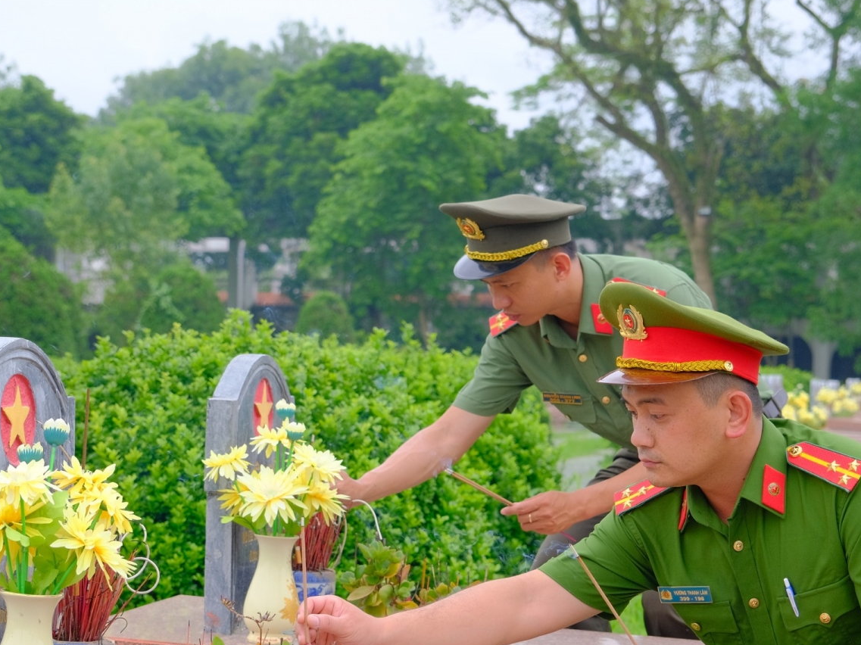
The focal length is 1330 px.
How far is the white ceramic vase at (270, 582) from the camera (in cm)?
408.2
